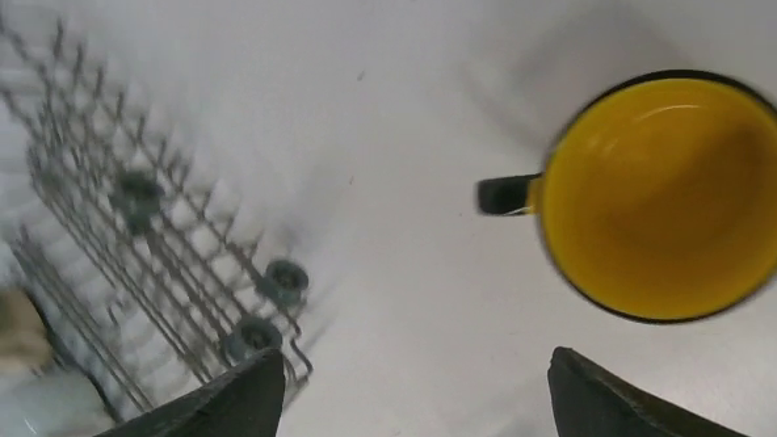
(1) Which side of the yellow mug do I nudge, right or left, so it ends up closer to the middle of the image?
A. left
B. right
Solution: B. right
(2) Which side of centre, right or left, is the only one the part of the dish rack seen at (155,288) is present in?
A. left
B. right
Solution: A. left
(3) Are both of these false from the camera's view: 'the yellow mug is left of the gripper' and 'the gripper is right of the yellow mug'?
A. yes
B. no
Solution: A. yes
